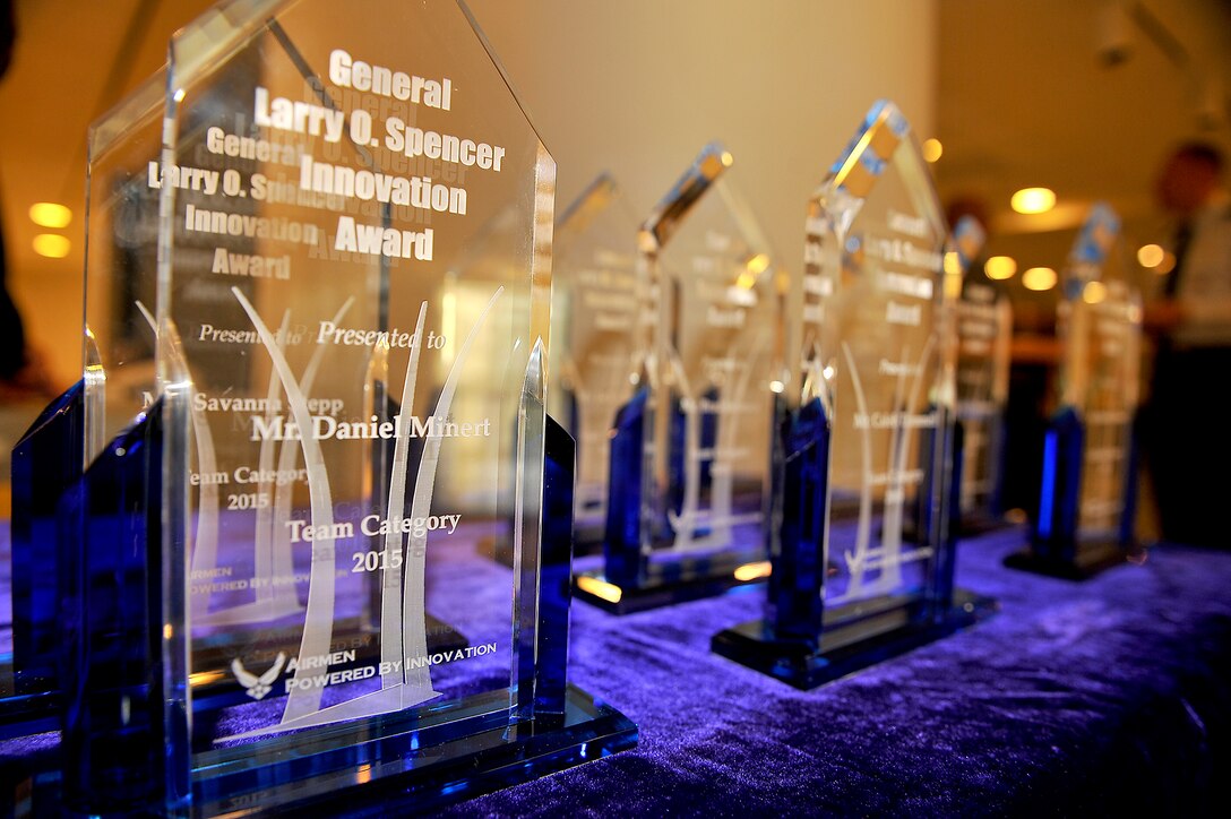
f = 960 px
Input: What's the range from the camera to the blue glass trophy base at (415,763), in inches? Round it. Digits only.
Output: 10
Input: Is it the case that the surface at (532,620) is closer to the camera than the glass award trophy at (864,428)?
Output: Yes.
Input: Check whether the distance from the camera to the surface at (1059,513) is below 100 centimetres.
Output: Yes.
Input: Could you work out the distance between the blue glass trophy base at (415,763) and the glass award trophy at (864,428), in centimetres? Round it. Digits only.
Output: 22
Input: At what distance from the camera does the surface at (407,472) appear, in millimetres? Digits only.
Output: 276
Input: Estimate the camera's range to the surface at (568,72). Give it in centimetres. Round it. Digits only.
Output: 53
